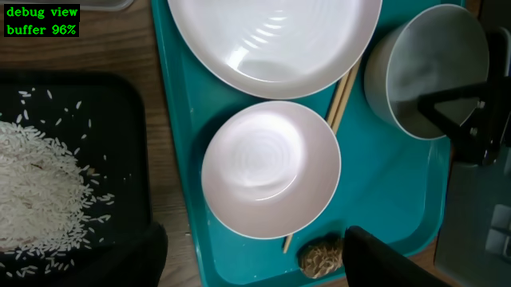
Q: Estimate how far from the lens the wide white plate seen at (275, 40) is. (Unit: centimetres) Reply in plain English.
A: Depth: 23.2 centimeters.
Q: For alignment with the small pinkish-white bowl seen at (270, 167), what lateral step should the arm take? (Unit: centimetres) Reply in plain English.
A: From here, 1.4 centimeters right.
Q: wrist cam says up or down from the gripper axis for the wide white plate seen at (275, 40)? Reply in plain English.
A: Up, in the camera frame.
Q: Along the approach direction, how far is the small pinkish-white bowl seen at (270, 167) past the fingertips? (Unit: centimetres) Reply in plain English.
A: That'd be 14.7 centimeters.
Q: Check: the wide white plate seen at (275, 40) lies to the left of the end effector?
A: no
